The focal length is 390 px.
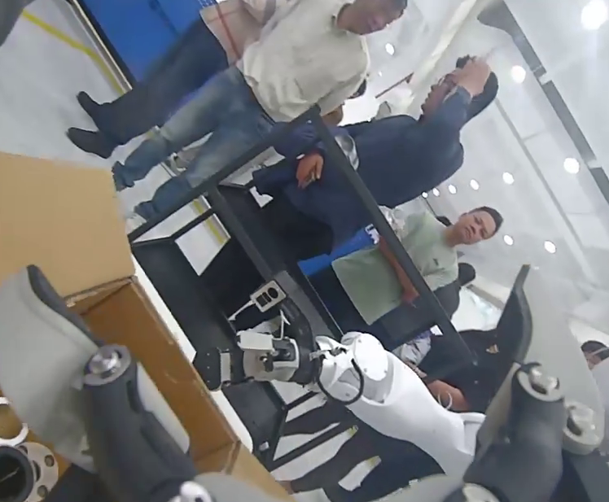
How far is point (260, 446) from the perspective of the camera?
1.18m

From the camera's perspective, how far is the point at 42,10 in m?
2.58

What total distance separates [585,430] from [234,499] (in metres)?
0.07

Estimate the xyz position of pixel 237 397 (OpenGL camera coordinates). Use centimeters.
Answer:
(-21.7, -47.5, -127.3)

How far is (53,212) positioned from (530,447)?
37.1cm

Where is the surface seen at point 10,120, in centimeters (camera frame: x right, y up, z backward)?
(-122.9, 54.5, -166.1)

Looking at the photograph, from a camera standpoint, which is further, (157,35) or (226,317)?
(157,35)

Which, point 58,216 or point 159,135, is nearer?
point 58,216

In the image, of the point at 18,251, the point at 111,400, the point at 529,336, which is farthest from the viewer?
the point at 18,251

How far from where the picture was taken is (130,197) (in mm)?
2210

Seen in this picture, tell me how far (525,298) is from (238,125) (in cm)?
196.7

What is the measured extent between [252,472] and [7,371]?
417 mm

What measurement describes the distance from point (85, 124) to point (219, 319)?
1512 millimetres

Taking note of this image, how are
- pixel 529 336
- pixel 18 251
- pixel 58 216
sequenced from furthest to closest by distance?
pixel 58 216 > pixel 18 251 > pixel 529 336

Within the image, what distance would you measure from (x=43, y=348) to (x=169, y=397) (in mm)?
419

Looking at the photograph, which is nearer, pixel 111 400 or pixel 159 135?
pixel 111 400

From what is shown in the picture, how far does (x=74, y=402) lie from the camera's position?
80 mm

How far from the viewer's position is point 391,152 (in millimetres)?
1445

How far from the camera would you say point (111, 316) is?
45.2 centimetres

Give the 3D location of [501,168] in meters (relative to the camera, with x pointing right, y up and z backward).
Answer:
(3.058, 1.289, -5.827)

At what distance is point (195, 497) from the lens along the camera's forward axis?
0.06 meters

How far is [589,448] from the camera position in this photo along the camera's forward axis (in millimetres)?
71

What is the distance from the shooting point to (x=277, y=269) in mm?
1149
